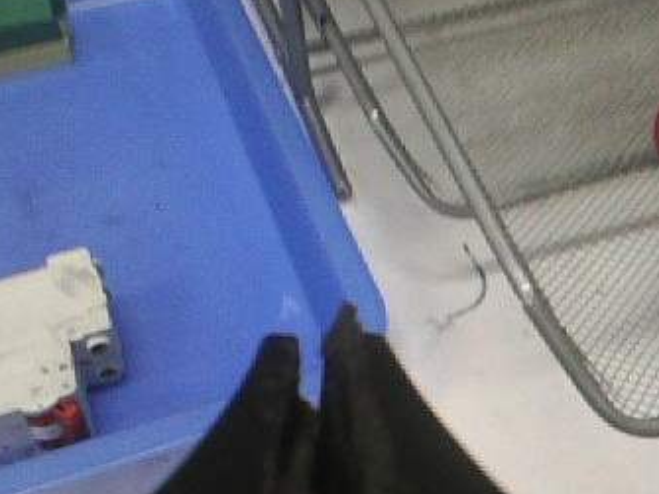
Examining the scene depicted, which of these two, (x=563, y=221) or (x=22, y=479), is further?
(x=563, y=221)

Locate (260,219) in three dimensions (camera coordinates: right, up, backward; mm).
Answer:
(-32, 13, -447)

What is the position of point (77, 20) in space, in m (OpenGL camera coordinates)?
(-0.144, 0.130, -0.547)

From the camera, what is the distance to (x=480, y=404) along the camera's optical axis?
38.6cm

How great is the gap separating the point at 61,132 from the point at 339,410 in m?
0.415

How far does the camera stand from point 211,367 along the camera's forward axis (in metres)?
0.399

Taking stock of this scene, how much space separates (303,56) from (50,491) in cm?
23.8

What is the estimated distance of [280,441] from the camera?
0.095 meters

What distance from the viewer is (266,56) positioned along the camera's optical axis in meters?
0.480

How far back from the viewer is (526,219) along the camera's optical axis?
446mm

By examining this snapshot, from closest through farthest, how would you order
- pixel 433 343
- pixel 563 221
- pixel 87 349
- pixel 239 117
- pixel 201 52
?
pixel 87 349
pixel 433 343
pixel 563 221
pixel 239 117
pixel 201 52

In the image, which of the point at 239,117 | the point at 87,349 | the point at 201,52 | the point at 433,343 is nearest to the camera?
the point at 87,349

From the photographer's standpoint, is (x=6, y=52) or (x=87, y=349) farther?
(x=6, y=52)

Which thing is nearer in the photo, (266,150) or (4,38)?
(266,150)

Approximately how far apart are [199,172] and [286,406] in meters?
0.373

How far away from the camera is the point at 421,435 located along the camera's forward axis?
3.64 inches

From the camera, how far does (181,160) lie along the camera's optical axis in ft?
1.555

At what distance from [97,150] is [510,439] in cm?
24.5

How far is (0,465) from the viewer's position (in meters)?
0.369

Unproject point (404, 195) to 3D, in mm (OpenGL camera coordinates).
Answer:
(36, 24, -459)

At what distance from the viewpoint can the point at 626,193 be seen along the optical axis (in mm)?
455

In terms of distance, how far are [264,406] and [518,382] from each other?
1.000 ft
